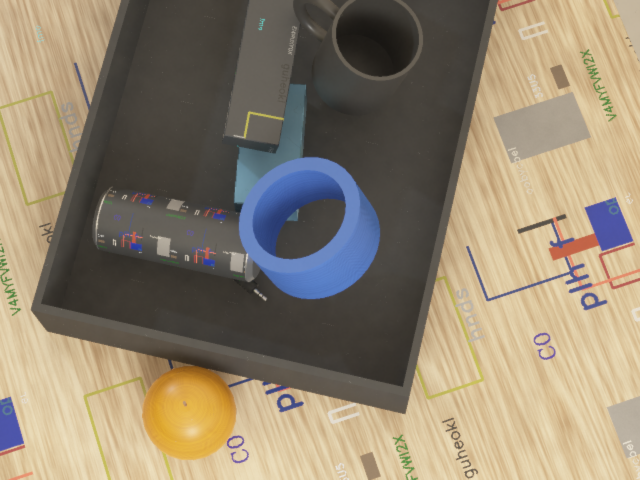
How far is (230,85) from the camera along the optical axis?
1.377 metres

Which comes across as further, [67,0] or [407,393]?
[67,0]

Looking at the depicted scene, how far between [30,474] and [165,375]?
14.1 cm

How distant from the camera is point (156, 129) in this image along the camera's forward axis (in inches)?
53.80

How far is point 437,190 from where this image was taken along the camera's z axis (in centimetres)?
134.9

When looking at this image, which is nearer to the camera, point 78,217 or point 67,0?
point 78,217

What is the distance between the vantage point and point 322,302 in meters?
1.323

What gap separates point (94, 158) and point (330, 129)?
0.200m

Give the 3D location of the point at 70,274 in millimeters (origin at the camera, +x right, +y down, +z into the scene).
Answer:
(-205, 28, 1331)

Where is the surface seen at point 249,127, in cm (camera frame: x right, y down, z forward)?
(-5.6, -8.9, 128.3)

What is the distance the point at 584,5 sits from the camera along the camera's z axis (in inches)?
55.02

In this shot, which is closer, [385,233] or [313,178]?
[313,178]

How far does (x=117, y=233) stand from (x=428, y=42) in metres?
0.318

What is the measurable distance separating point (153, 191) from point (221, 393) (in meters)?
0.199

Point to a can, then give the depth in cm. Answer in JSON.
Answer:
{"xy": [172, 233], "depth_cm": 128.1}

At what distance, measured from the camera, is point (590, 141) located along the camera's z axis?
4.471ft

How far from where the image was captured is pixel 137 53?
1386 mm

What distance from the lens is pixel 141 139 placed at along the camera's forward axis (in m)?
1.364
